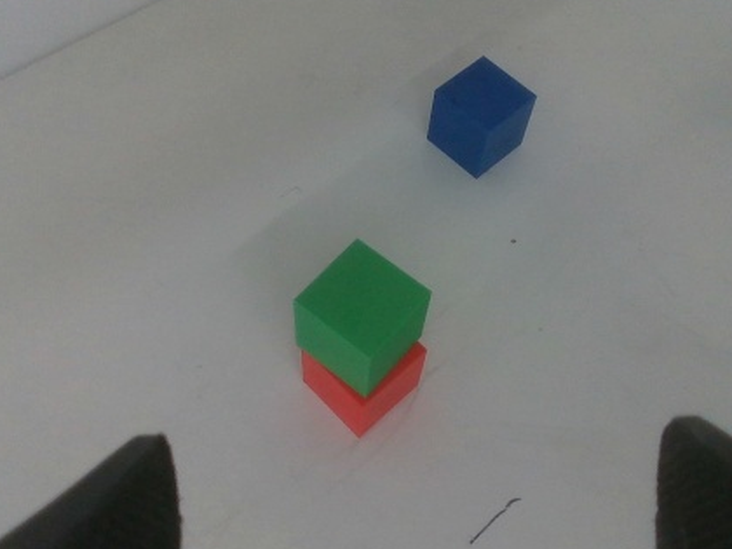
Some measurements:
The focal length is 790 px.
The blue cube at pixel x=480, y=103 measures 7 cm across.
